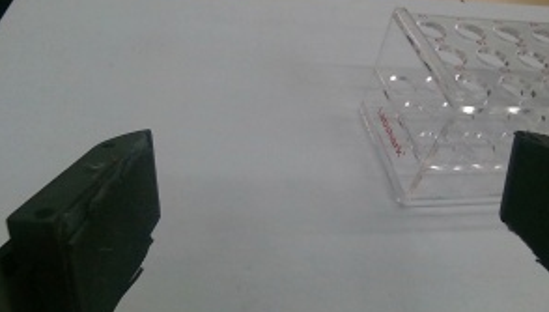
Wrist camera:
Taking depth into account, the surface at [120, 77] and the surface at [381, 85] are 16 cm apart.
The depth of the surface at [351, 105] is 27 cm.
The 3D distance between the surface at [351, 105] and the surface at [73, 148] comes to 17 cm.
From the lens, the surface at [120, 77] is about 26 cm away.
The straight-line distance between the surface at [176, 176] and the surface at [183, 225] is 3 cm.
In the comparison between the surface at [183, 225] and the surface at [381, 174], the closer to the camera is the surface at [183, 225].
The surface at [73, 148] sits 22 cm from the camera.
